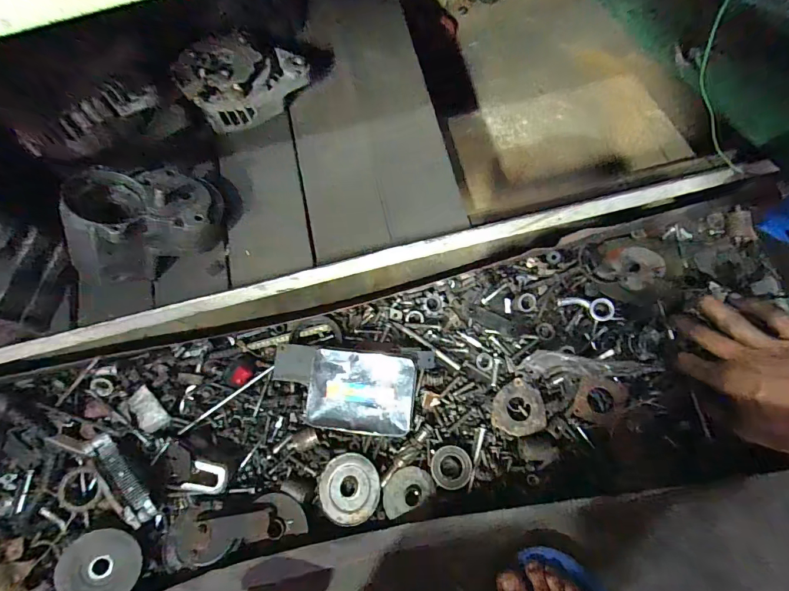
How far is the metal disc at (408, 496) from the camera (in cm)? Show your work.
Opposite edges: (382, 502), (430, 476)
Physical span: about 6.2 cm
Span in pixels = sqrt((430 - 382)^2 + (502 - 476)^2) = 55 px
Focal length: about 400 px
Distance from the camera = focal length * physical span / span in pixels = 400 * 6.2 / 55 = 45.1 cm
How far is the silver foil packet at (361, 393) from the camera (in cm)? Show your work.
Opposite edges: (308, 386), (415, 399)
Physical span: about 12.9 cm
Span in pixels = sqrt((415 - 308)^2 + (399 - 386)^2) = 108 px
Distance from the camera = focal length * physical span / span in pixels = 400 * 12.9 / 108 = 47.8 cm
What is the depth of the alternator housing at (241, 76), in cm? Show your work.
Opposite edges: (213, 130), (300, 55)
Physical span: about 13.9 cm
Span in pixels = sqrt((300 - 213)^2 + (130 - 55)^2) = 115 px
Distance from the camera = focal length * physical span / span in pixels = 400 * 13.9 / 115 = 48.3 cm
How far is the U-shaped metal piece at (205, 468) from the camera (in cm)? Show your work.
Opposite edges: (180, 486), (226, 486)
Physical span: about 5.3 cm
Span in pixels = 226 - 180 = 46 px
Distance from the camera = focal length * physical span / span in pixels = 400 * 5.3 / 46 = 46.1 cm
